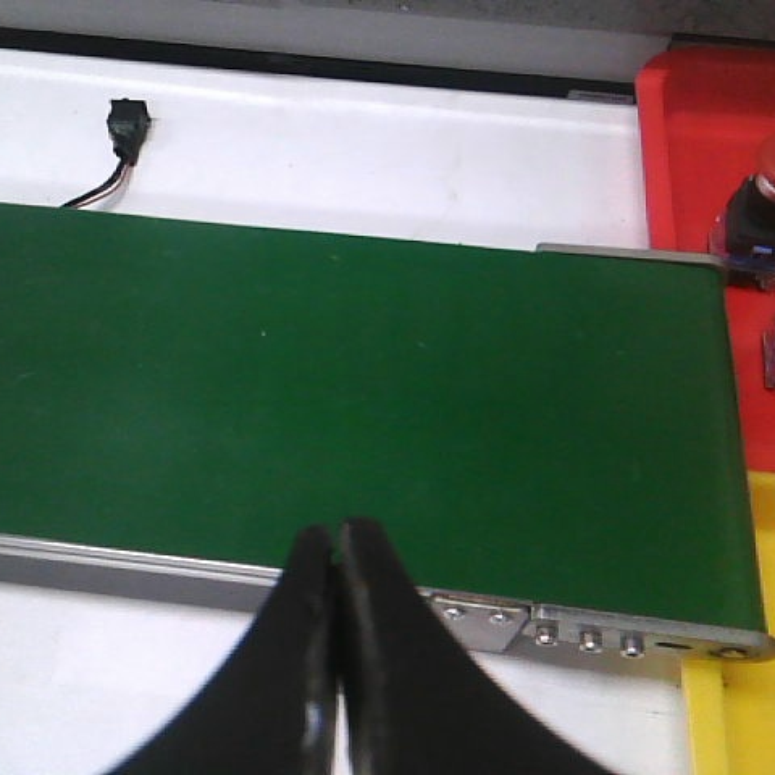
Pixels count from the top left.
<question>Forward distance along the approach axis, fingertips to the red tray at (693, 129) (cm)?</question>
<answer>37.3 centimetres</answer>
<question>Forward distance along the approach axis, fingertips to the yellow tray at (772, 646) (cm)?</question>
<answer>11.0 centimetres</answer>
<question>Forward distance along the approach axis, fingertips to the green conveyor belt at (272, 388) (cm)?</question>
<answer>18.6 centimetres</answer>
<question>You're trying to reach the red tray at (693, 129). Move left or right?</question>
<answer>Right</answer>
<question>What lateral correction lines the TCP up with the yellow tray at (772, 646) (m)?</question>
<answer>0.140 metres to the right</answer>
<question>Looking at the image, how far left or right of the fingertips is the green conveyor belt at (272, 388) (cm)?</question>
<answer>2.5 centimetres to the left</answer>
